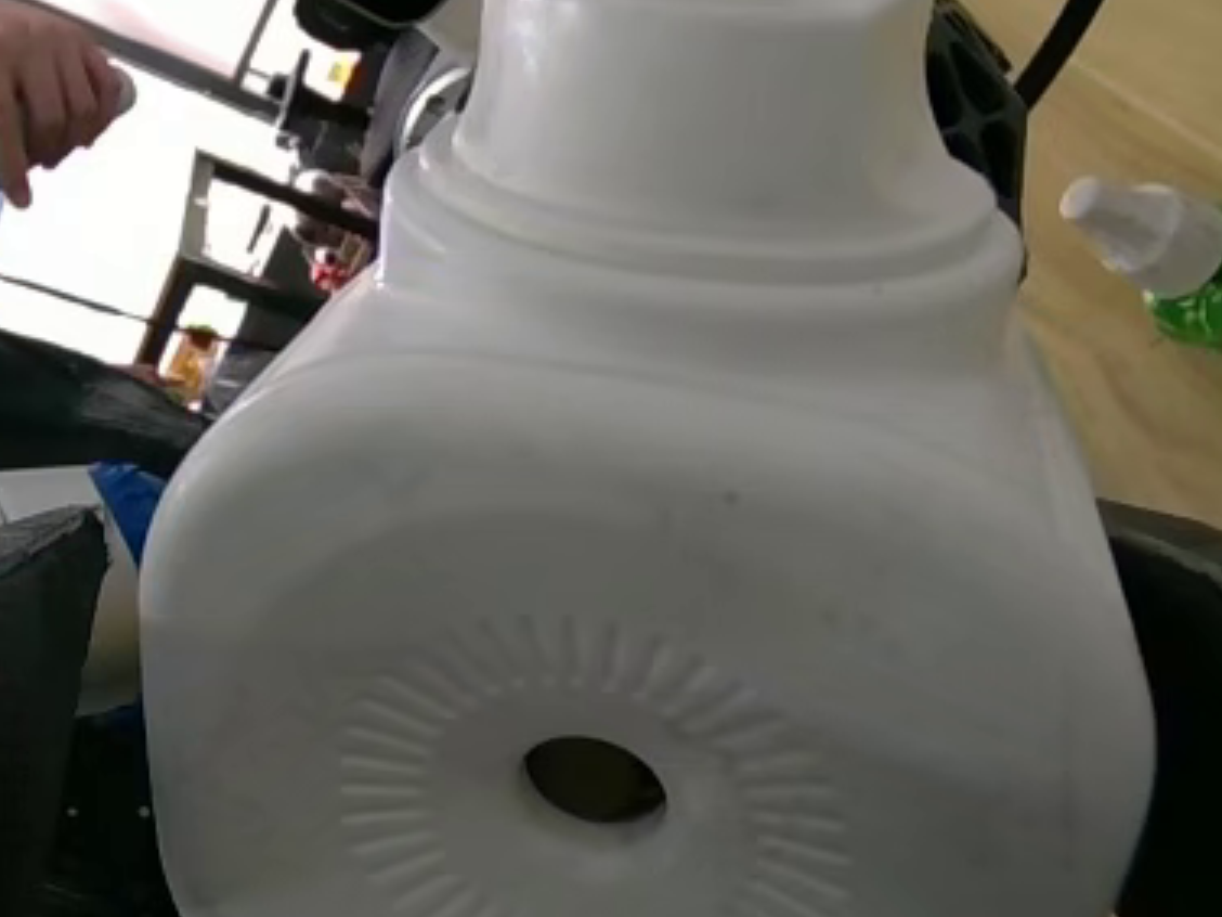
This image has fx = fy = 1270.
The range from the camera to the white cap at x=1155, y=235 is 34.4 cm.
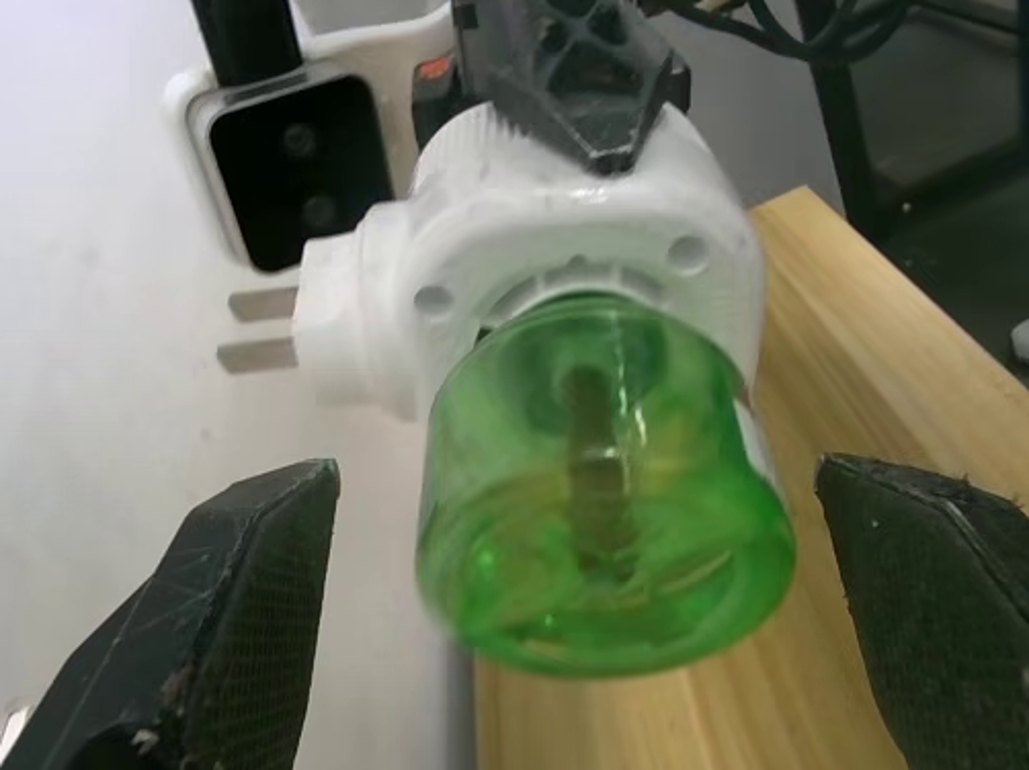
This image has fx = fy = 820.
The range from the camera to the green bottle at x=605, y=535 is 9.1 cm.
